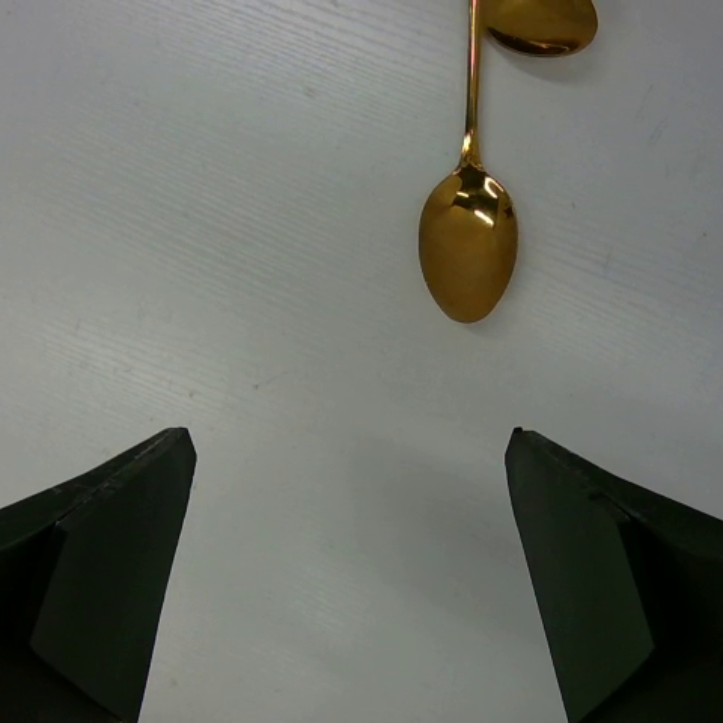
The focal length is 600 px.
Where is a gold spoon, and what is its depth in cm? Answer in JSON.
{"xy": [526, 26], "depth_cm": 22.9}
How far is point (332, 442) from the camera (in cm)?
30.1
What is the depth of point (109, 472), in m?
0.110
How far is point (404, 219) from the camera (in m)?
0.271
